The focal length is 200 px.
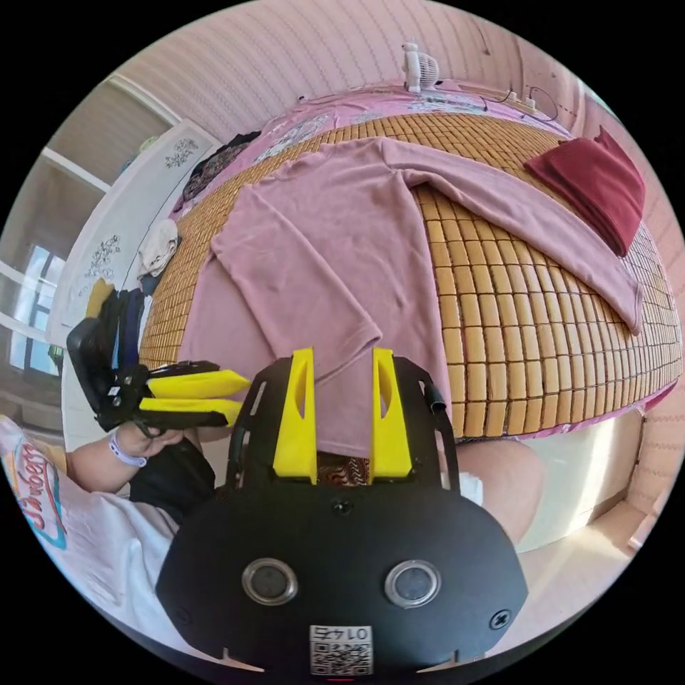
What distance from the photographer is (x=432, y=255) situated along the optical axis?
0.744ft

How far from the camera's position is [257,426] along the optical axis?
71 millimetres

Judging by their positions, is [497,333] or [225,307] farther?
[225,307]

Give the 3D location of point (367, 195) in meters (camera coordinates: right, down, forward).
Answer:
(0.040, -0.261, 0.277)

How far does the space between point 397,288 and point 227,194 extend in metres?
0.723

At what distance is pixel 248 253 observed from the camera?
0.342 metres

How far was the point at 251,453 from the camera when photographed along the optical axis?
6.1cm

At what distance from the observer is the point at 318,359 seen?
241 millimetres

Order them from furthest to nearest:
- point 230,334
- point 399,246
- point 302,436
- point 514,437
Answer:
point 230,334 → point 399,246 → point 514,437 → point 302,436

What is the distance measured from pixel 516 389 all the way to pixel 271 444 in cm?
23.8

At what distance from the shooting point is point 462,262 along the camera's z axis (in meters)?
0.212

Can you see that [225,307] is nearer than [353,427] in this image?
No

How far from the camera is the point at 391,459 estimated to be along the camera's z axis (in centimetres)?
6.1

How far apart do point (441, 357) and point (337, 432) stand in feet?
0.469

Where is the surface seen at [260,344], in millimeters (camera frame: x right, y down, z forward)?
(-122, -7, 278)

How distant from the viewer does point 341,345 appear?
23.2cm

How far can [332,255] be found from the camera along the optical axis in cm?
26.7

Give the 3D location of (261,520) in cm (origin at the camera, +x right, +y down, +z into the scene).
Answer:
(-2.2, 4.6, 3.9)

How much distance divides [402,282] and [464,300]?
76mm

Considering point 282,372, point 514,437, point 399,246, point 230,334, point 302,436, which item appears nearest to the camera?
point 302,436

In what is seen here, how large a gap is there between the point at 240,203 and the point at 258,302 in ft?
1.110

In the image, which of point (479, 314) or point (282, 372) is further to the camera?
point (479, 314)

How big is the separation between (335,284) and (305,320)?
0.201ft
